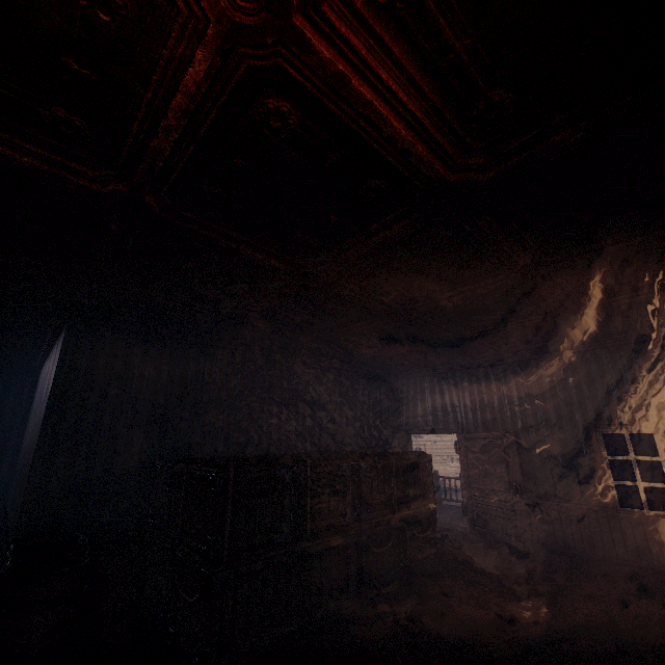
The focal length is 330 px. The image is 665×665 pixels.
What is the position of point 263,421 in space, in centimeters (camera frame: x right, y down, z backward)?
(-137, 176, -659)

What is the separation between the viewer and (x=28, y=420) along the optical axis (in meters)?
7.58

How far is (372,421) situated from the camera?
28.9 ft

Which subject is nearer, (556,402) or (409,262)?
(409,262)

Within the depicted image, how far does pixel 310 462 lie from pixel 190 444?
2.41 m

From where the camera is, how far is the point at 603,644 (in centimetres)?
348

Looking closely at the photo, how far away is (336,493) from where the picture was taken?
15.1 feet

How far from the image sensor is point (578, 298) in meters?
4.74

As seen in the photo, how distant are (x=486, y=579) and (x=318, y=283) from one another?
205 inches

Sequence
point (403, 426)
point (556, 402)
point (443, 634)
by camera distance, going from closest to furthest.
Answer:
point (443, 634) → point (556, 402) → point (403, 426)

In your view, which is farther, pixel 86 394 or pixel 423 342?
pixel 423 342

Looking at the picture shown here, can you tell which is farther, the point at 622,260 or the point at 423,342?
the point at 423,342

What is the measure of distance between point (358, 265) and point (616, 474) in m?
20.8

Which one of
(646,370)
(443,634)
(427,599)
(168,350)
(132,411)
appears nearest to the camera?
(443,634)

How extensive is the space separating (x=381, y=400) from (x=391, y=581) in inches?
185

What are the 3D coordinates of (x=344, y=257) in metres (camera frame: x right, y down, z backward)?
(0.13, -0.82, -3.61)

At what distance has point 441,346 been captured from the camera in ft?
23.4

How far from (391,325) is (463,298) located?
142 centimetres

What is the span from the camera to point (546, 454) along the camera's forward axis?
6934 mm

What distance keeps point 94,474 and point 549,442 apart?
8171 mm

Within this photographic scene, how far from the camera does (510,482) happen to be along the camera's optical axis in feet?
22.3

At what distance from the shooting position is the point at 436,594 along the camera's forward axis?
15.2 feet

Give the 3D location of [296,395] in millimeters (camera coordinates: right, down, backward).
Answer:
(-787, 1380, -7297)
